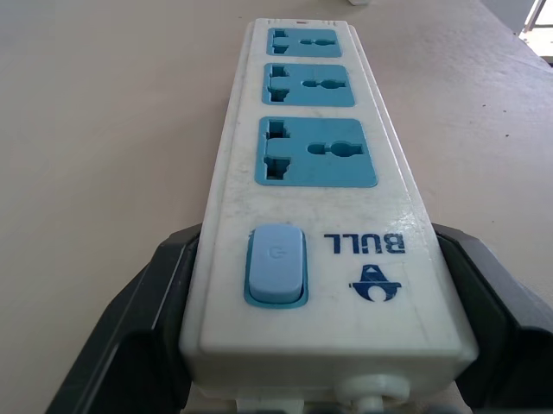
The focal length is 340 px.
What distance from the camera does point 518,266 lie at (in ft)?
0.363

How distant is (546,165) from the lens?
145 millimetres

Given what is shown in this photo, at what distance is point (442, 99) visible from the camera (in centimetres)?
18.3

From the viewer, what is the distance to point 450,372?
0.218ft

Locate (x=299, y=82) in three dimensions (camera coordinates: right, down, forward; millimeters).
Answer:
(9, -48, 129)

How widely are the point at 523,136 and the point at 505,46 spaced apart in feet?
0.349

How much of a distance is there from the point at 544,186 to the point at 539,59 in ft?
0.417

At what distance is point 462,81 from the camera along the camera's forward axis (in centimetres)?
19.5

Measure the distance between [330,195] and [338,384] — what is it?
0.043 metres

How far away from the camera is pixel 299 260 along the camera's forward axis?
70 mm

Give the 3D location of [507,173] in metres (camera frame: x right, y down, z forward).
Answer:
(0.097, -0.014, 0.142)

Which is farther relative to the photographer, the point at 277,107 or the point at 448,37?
the point at 448,37

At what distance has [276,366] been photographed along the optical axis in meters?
0.065

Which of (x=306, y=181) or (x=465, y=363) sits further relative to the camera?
(x=306, y=181)

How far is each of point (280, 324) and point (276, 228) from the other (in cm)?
2.1

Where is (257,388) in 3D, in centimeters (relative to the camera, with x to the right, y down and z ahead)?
(-0.4, 3.9, 7.2)

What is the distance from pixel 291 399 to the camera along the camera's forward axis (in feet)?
0.247

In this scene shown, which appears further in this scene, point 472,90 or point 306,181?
point 472,90

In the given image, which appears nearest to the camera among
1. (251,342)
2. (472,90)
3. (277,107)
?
(251,342)

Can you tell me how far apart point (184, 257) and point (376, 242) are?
0.043 metres

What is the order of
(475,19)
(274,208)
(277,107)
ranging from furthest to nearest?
(475,19), (277,107), (274,208)

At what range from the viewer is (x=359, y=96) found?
0.402 ft

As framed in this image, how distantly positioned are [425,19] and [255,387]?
29.1 centimetres
